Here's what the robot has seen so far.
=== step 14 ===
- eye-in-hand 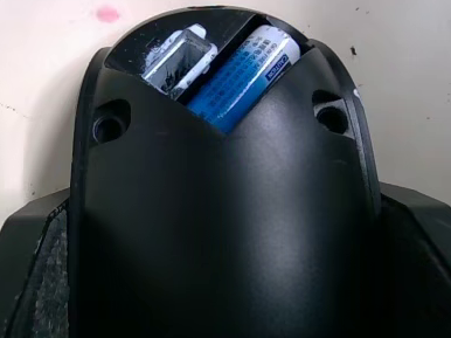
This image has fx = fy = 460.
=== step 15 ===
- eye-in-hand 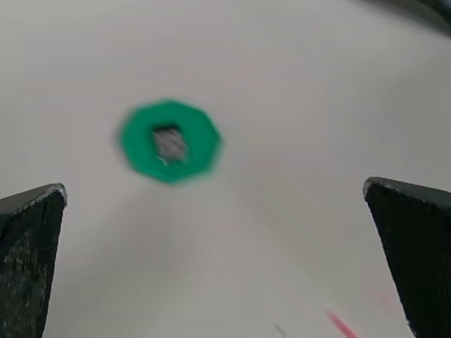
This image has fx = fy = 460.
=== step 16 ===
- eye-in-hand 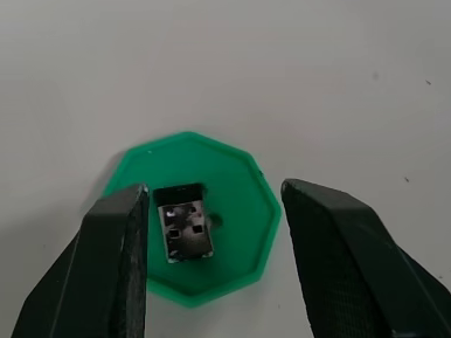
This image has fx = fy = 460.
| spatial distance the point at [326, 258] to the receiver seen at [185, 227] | 5.0 centimetres |
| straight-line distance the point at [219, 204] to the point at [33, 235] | 5.1 centimetres |
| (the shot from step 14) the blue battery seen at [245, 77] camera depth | 8.8 centimetres |
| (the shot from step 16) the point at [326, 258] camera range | 7.9 centimetres |
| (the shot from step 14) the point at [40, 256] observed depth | 6.6 centimetres |
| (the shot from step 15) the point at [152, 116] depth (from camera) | 22.6 centimetres |
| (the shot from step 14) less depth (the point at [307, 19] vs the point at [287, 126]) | the point at [287, 126] |
